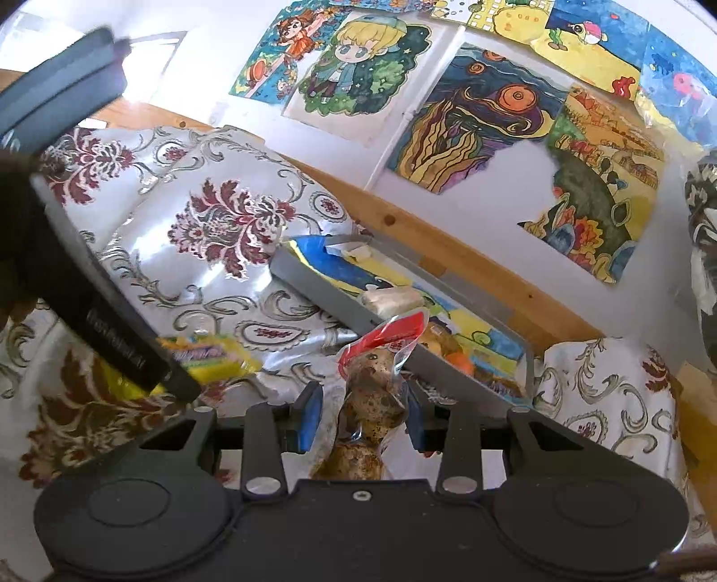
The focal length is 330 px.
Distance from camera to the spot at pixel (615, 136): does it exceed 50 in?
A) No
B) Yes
A)
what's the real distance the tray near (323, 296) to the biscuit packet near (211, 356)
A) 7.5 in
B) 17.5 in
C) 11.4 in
A)
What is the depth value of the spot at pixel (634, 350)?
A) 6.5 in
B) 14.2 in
B)
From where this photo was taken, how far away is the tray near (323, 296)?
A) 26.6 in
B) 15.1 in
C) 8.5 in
B)
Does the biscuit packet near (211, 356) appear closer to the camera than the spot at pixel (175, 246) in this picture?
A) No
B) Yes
B)
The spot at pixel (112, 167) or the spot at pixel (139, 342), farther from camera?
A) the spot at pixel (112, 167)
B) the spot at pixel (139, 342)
A)
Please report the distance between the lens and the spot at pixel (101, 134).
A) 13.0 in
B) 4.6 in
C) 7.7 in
A)
